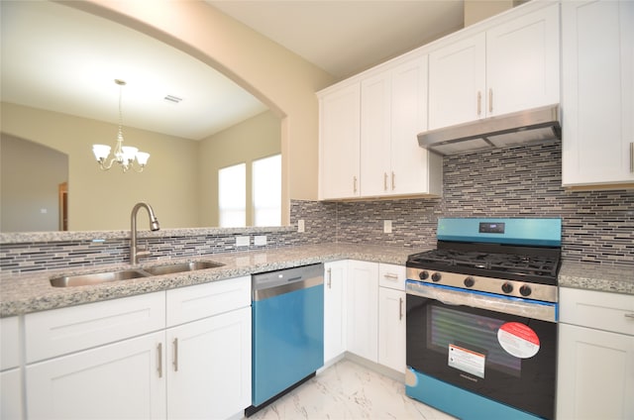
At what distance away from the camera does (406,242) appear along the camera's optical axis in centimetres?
256

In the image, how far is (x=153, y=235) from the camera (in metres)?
1.79

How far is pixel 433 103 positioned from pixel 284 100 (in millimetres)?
1282

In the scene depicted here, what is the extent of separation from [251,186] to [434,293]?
3.59 meters

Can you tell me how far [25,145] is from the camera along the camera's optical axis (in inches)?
182

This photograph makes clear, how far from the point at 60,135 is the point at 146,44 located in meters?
3.07

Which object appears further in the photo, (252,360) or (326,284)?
(326,284)

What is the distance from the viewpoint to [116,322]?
1.16m

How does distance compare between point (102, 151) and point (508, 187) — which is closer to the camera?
point (508, 187)

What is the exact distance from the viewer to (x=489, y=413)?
1.52 m

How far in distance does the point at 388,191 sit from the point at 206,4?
1.98 meters

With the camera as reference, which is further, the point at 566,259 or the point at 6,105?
the point at 6,105

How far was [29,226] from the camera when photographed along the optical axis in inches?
187

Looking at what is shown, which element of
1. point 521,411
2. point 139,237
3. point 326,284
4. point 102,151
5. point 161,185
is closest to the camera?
point 521,411

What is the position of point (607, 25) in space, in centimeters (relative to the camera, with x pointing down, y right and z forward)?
(-95, 150, 146)

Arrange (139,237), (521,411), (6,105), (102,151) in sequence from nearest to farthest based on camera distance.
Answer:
(521,411) → (139,237) → (102,151) → (6,105)

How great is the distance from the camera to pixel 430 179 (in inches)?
85.4

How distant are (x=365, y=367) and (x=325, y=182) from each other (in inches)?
65.2

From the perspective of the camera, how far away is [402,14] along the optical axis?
219 centimetres

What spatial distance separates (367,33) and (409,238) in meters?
1.83

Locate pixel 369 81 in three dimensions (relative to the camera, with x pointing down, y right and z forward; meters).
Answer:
(-1.12, 0.45, 2.45)

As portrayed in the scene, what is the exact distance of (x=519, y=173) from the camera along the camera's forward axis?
1989mm

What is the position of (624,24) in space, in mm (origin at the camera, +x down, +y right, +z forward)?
(-935, 1549, 1418)
